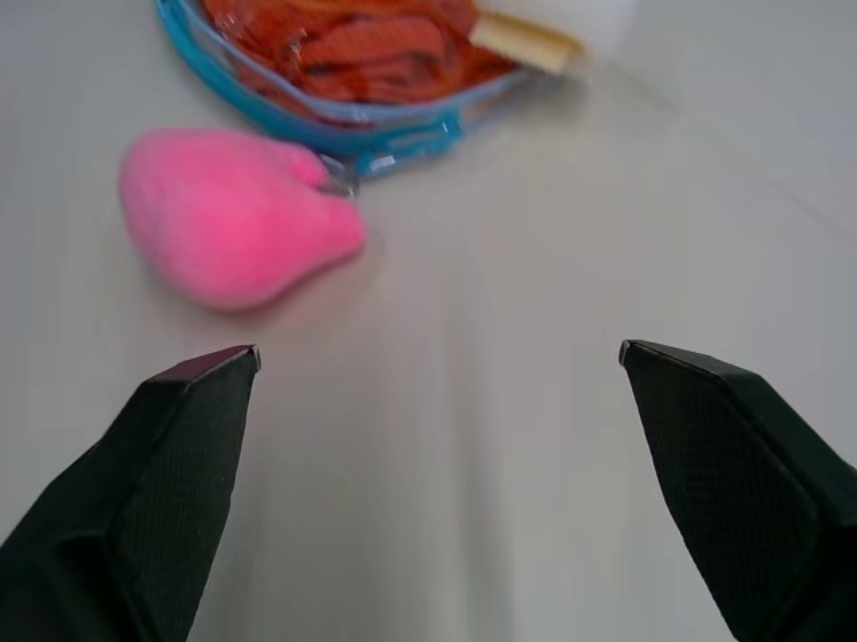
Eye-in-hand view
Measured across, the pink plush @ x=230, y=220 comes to 8 cm.
